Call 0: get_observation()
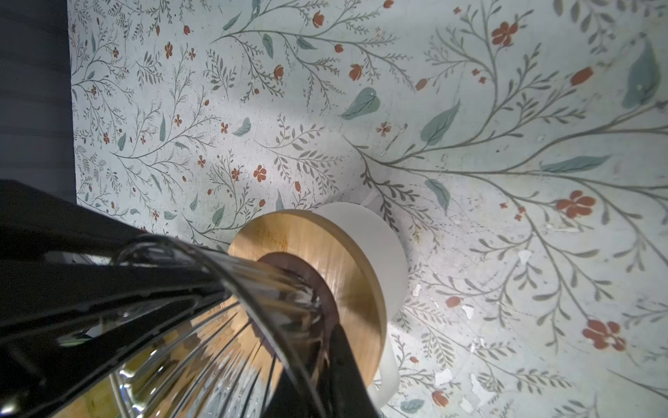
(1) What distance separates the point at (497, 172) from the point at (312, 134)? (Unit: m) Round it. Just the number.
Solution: 0.14
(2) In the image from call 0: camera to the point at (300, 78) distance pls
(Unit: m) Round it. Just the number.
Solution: 0.21
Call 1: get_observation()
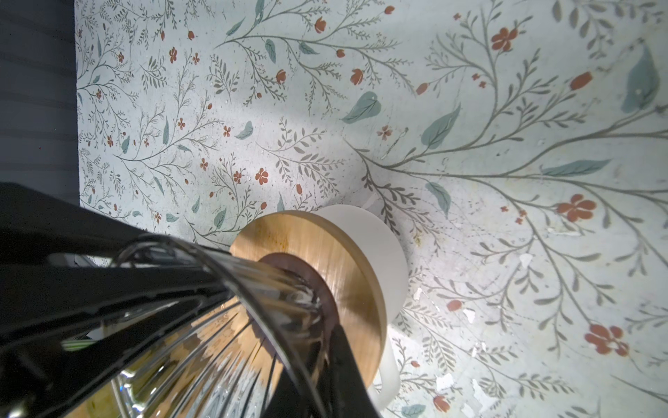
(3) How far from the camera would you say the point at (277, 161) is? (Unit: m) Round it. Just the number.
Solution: 0.24
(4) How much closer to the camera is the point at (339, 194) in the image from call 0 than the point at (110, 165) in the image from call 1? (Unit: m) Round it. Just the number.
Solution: 0.19
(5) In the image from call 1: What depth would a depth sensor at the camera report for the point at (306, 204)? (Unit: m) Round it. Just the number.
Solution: 0.23
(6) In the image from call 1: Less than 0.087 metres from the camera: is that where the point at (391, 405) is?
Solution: no
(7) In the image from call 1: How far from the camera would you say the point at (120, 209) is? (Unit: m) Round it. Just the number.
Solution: 0.40
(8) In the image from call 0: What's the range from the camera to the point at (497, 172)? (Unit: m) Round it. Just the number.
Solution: 0.15
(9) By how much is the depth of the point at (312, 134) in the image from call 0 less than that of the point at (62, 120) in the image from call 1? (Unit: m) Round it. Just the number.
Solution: 0.23
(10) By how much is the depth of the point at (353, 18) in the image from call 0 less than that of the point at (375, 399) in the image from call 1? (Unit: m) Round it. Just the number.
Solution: 0.03
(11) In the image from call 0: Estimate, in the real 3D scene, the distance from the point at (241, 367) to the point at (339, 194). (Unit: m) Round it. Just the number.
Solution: 0.14
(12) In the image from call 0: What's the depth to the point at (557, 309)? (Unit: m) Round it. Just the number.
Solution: 0.15
